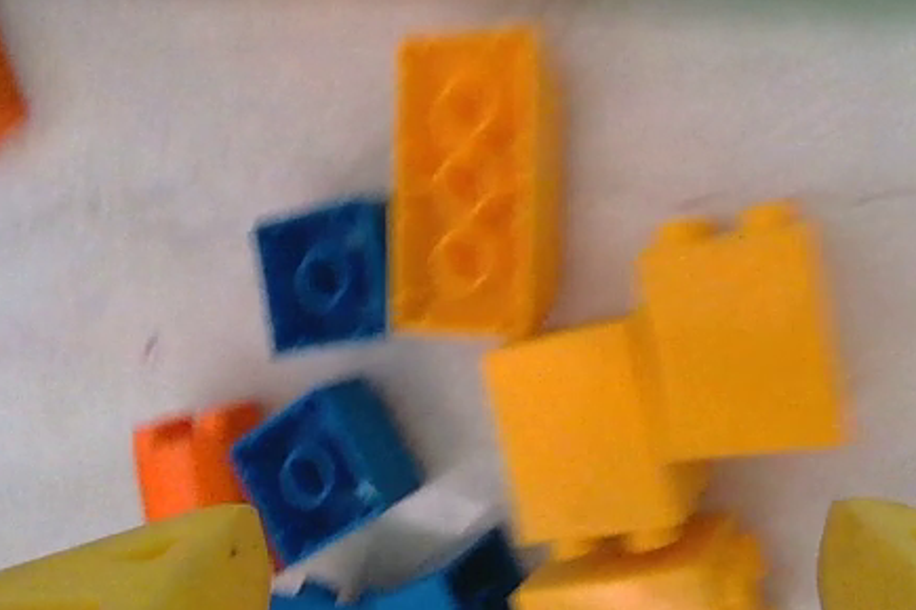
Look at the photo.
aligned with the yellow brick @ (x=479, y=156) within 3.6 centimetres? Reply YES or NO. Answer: YES
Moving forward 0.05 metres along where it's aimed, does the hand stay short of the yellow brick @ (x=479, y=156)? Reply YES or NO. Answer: YES
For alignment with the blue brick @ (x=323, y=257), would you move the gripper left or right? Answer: left
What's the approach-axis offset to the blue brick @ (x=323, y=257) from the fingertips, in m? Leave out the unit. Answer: 0.098
